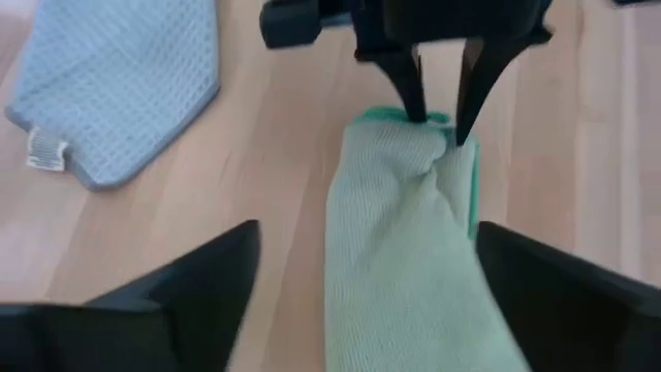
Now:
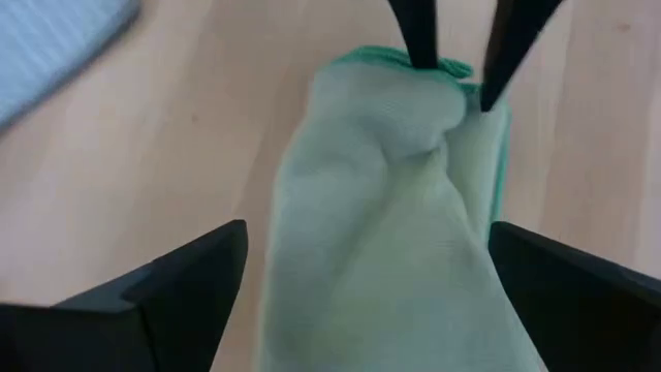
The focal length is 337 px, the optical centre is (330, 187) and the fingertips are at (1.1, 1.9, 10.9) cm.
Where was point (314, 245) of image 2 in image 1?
[356, 240]
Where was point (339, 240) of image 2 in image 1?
[373, 238]
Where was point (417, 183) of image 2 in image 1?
[419, 194]
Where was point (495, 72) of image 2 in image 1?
[463, 121]
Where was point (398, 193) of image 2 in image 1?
[407, 201]
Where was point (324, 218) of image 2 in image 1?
[363, 223]
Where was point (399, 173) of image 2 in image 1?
[406, 188]
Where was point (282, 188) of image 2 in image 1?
[333, 201]
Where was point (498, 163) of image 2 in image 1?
[472, 179]
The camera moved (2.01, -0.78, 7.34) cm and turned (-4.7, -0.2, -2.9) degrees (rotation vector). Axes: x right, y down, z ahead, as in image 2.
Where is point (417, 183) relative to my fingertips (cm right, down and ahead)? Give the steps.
Same point in image 1: (419, 194)
Lens distortion: small, but the shift is too small to rely on once the turn is undone
Depth: about 13.4 cm
Right of the camera = (x - centre x) * depth / focal length = (417 - 330) * 13.4 / 337 = 3.5 cm
Down from the camera = (y - centre y) * depth / focal length = (183 - 187) * 13.4 / 337 = -0.2 cm
Offset = (right, down, depth) - fingertips = (3.5, -0.2, 13.4) - (1.1, 1.9, 10.9) = (2.4, -2.1, 2.5) cm
Is that point where the fingertips would close? no
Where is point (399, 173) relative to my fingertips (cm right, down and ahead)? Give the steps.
Same point in image 1: (406, 188)
Lens distortion: small
Without the rotation = (406, 188) rotated by (4.7, 0.2, 2.9) degrees = (408, 164)
Disparity in x = 408 - 399 = 9 px, too small to triangulate
Depth: about 13.5 cm
Right of the camera = (x - centre x) * depth / focal length = (399 - 330) * 13.5 / 337 = 2.8 cm
Down from the camera = (y - centre y) * depth / focal length = (173 - 187) * 13.5 / 337 = -0.6 cm
Offset = (right, down, depth) - fingertips = (2.8, -0.6, 13.5) - (1.1, 1.9, 10.9) = (1.7, -2.5, 2.6) cm
Is that point where the fingertips would close? no
